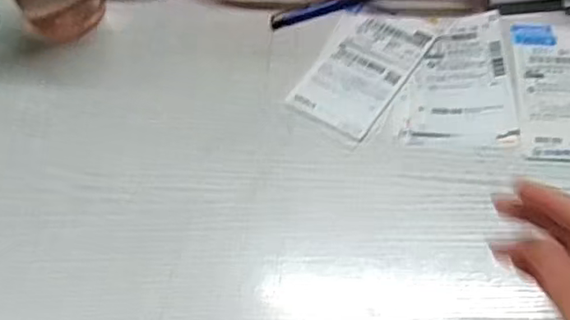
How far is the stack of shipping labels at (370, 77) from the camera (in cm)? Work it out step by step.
Endpoints: (422, 18), (341, 134)
Real span: about 12.4 cm
Span in the image = sqrt((422 - 341)^2 + (134 - 18)^2) = 141 px
Focal length: about 600 px
Depth = focal length * real span / span in the image = 600 * 12.4 / 141 = 52.8 cm
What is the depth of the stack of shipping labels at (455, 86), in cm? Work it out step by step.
Endpoints: (468, 16), (468, 143)
Real span: about 11.0 cm
Span in the image = 143 - 16 = 127 px
Depth = focal length * real span / span in the image = 600 * 11.0 / 127 = 52.0 cm
